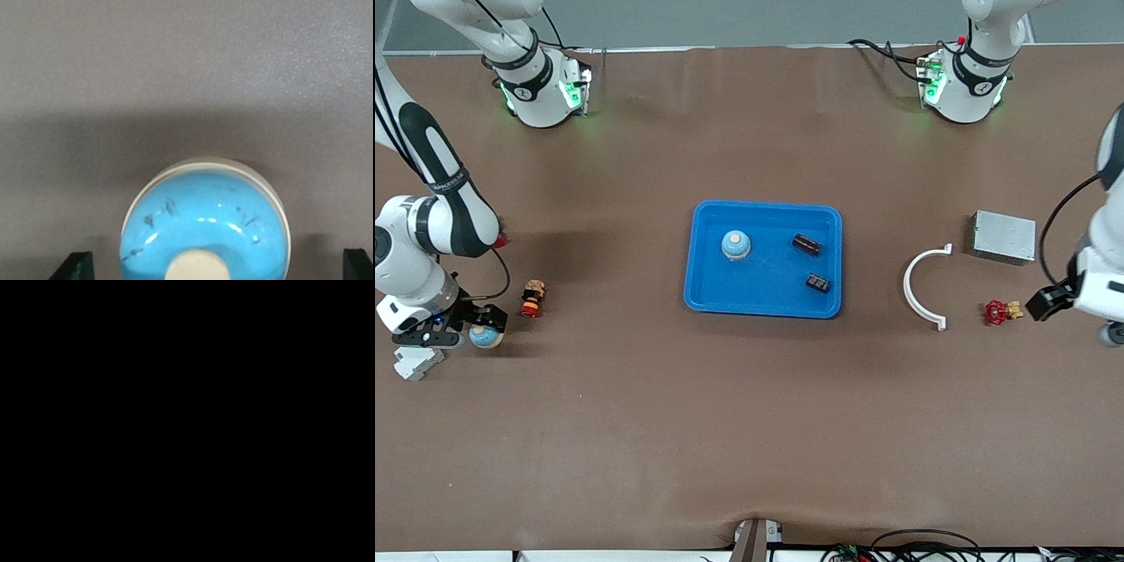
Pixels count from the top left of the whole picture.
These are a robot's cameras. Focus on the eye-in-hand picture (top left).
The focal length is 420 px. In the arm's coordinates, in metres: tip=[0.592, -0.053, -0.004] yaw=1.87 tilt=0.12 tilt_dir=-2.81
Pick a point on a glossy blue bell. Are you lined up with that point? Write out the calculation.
Glossy blue bell: pixel (204, 264)
Where the gripper would land: (218, 258)
Error right in the image ≈ -0.002 m
Error up in the image ≈ 0.012 m
Image right, in the arm's axes = (cos(yaw), sin(yaw)) = (cos(1.87), sin(1.87)) = (-0.295, 0.956)
Image up, in the arm's axes = (-sin(yaw), cos(yaw)) = (-0.956, -0.295)
Move = error right · image right + error up · image up = -0.002 · (-0.295, 0.956) + 0.012 · (-0.956, -0.295) = (-0.011, -0.005) m
New position = tip + move = (0.592, -0.053) + (-0.011, -0.005) = (0.581, -0.058) m
Distance to move = √((-0.011)² + (-0.005)²) = 0.012 m
Lined up (within 0.02 m)? 0.012 < 0.02, so yes
